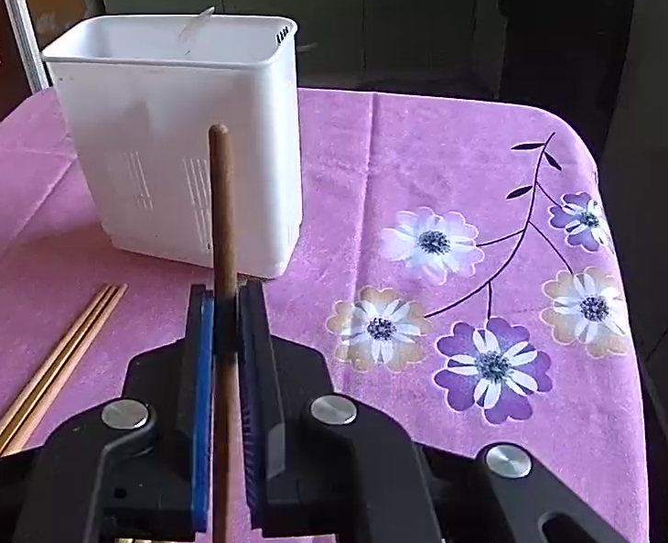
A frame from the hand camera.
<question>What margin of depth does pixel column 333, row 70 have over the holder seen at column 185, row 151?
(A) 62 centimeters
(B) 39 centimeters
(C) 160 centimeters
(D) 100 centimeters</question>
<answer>C</answer>
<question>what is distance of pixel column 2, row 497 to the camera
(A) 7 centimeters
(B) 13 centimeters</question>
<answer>A</answer>
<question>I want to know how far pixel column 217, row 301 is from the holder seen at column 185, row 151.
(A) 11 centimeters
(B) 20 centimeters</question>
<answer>B</answer>
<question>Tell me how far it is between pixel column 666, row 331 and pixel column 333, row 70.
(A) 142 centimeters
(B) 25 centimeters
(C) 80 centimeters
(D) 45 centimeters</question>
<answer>A</answer>
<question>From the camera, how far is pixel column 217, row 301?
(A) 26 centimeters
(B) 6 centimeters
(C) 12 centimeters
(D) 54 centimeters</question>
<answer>C</answer>
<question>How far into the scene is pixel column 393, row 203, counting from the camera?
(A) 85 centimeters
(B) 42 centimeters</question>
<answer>B</answer>
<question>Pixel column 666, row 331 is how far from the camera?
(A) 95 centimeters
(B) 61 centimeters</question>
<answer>A</answer>
